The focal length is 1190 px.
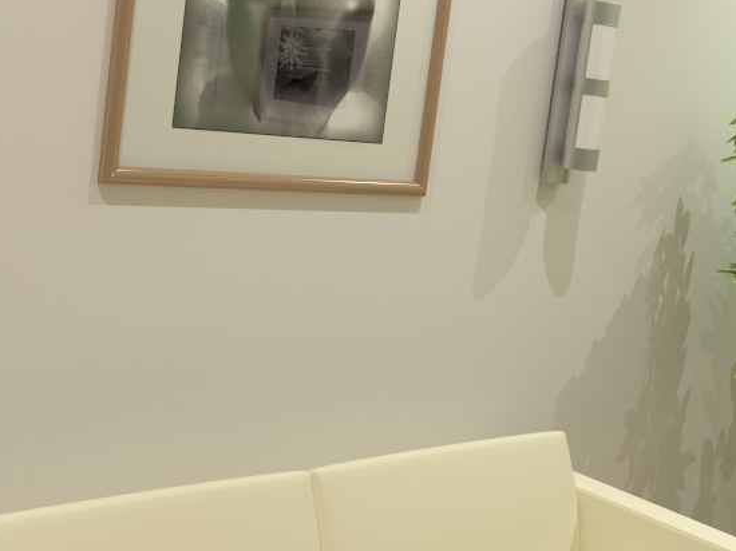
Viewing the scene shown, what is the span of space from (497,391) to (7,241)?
1.68 meters

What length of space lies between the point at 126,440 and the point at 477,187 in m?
1.24

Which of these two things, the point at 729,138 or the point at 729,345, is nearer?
the point at 729,138

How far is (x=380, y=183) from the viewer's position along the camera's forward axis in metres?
3.06

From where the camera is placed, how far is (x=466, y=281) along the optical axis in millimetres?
3397

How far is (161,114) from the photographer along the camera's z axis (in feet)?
8.51

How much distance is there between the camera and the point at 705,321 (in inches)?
169

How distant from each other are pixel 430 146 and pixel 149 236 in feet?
2.86

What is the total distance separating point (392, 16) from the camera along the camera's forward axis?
3.00m

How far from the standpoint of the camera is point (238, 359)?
114 inches

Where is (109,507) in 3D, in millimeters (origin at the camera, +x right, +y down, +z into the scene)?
(-510, 456, 2334)

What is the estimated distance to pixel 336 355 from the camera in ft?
10.2

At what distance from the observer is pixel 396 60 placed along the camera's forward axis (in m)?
3.04

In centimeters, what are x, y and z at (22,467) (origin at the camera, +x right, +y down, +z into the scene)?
(-75, 41, 254)

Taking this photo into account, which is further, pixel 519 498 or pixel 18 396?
pixel 519 498

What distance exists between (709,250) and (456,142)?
4.55 feet

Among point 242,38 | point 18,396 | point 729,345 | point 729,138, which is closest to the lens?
point 18,396

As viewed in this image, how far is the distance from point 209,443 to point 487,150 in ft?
3.76

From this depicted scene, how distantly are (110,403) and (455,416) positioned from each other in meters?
1.17

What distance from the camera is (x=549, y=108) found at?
138 inches

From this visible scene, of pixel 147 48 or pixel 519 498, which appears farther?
pixel 519 498

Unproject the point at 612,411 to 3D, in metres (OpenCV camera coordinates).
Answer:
(0.80, 0.45, 4.02)

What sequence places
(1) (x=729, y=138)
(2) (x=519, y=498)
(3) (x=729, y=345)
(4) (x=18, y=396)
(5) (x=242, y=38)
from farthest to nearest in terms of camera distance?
1. (3) (x=729, y=345)
2. (1) (x=729, y=138)
3. (2) (x=519, y=498)
4. (5) (x=242, y=38)
5. (4) (x=18, y=396)
